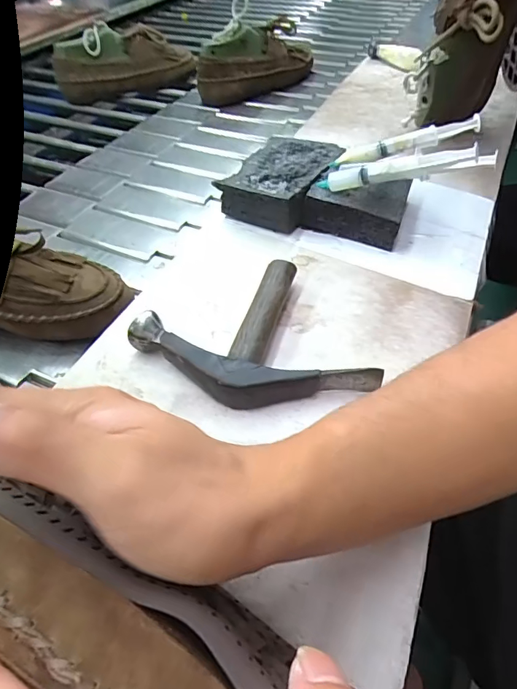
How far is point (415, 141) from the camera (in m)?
0.430
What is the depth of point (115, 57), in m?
0.797
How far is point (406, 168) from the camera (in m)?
0.382
